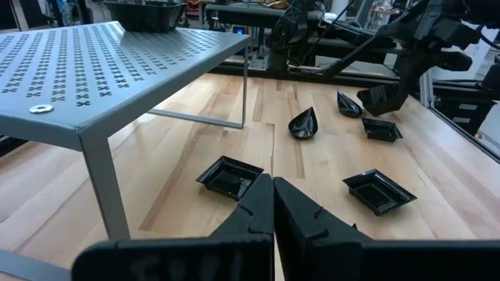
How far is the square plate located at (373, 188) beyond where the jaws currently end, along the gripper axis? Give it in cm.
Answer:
18.8 cm
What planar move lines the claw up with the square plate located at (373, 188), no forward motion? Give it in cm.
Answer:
14.5 cm right / 11.0 cm down
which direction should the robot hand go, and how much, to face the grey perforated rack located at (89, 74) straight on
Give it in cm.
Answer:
12.9 cm left / 4.0 cm up
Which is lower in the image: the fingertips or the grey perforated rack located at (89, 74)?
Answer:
the fingertips
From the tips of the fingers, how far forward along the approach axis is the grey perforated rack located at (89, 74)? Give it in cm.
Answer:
9.2 cm
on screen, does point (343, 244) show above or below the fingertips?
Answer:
below
